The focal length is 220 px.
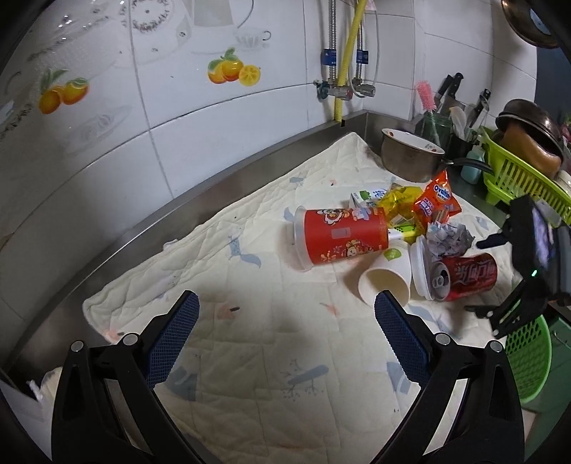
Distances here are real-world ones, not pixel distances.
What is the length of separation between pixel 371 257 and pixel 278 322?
0.175 metres

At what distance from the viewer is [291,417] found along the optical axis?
0.175 meters

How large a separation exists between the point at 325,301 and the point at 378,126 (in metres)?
0.600

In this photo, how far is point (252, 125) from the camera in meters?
0.338

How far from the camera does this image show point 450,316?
0.239 meters

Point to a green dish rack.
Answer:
[517,178]

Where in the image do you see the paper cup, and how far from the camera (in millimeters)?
(385,282), 253 millimeters

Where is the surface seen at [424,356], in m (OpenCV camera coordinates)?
(0.050, 0.046, 0.059)

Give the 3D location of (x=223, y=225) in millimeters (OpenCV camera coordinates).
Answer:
(-98, -9, 329)

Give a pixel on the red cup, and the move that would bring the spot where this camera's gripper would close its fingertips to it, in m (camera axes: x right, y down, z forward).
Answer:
(342, 239), offset (0.068, -0.024, 0.133)

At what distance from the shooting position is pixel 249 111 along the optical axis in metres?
0.320

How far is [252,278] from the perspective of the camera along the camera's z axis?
1.035 ft

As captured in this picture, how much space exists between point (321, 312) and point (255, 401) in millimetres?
143

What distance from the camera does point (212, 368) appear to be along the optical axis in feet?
0.706

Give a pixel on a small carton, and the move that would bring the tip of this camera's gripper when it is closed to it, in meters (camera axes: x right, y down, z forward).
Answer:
[367,196], offset (0.146, -0.097, 0.249)

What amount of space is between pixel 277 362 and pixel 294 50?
506 mm

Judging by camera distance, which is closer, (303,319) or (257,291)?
(303,319)

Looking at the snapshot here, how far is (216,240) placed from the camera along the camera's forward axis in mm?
323

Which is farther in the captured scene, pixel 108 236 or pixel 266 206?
pixel 266 206

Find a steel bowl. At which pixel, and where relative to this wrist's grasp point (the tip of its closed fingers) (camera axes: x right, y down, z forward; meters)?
(410, 157), offset (0.302, -0.215, 0.327)

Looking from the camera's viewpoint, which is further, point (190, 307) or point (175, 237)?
point (175, 237)

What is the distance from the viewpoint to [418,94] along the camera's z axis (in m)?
0.492

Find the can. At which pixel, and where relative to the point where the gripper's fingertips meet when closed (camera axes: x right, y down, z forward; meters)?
(464, 275), offset (0.236, 0.024, 0.088)
